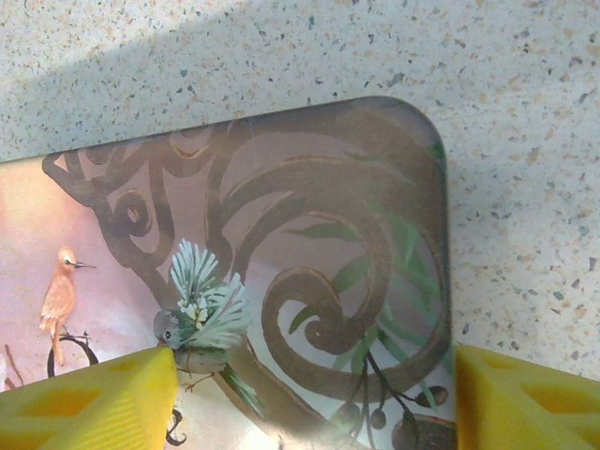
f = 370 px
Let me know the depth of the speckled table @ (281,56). 16.7 centimetres
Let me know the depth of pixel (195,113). 18.8 centimetres
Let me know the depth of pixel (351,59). 15.5 centimetres
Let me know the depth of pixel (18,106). 24.5 centimetres
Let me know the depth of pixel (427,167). 7.1 centimetres
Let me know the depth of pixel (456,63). 13.9 centimetres
